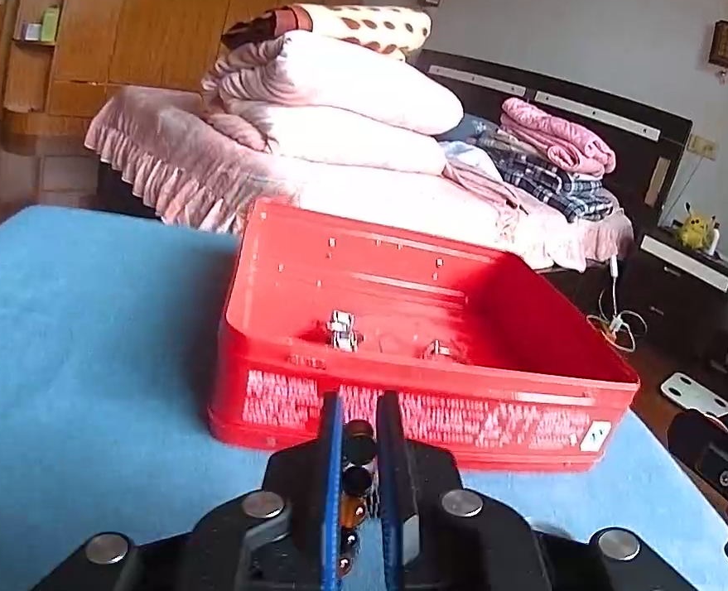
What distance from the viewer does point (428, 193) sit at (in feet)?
4.332

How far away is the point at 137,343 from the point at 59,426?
0.092 metres

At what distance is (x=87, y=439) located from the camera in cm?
21.6

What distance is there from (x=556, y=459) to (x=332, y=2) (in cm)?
405.8

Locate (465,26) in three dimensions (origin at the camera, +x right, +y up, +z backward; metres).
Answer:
(0.682, 1.772, -2.988)

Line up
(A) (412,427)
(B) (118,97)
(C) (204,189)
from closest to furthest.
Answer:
(A) (412,427)
(C) (204,189)
(B) (118,97)

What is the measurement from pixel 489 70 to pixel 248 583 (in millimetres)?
3263

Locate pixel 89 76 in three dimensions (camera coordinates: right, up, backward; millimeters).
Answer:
(-1779, 1399, -2716)

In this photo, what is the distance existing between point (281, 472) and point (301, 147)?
1.180 m

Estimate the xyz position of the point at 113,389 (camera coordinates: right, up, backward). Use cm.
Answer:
(-13.9, -5.4, -25.6)

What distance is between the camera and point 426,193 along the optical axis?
1.320 metres

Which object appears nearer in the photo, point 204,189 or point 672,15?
point 204,189

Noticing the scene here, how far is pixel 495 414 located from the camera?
0.259 metres

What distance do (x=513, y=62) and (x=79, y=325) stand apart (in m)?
3.073

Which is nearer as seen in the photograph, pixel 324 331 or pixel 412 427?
pixel 412 427

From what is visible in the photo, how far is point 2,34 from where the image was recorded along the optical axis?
2.527 meters

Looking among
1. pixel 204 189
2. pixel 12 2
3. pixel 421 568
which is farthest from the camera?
pixel 12 2

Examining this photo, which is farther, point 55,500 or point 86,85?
point 86,85

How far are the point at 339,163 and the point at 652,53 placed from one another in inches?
79.50

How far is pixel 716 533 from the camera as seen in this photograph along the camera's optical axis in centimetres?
25.1

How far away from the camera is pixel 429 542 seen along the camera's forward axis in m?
0.073

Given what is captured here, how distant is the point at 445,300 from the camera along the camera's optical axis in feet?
1.578

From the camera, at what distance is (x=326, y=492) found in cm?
8.1
